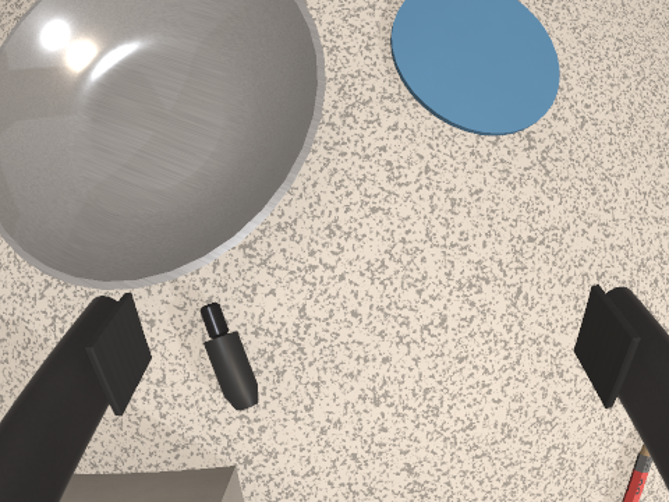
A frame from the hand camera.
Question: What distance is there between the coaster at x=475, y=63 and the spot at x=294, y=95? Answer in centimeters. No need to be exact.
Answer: I get 10 centimeters.

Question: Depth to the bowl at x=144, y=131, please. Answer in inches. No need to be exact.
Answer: It's roughly 8 inches from the lens.

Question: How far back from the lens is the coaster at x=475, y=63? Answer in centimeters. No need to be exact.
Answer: The coaster at x=475, y=63 sits about 20 centimeters away.

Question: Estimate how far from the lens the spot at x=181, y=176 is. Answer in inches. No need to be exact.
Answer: Roughly 8 inches from the viewpoint.

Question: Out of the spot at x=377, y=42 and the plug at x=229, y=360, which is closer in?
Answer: Going with the plug at x=229, y=360.

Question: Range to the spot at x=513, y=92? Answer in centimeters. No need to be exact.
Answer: Approximately 20 centimeters.

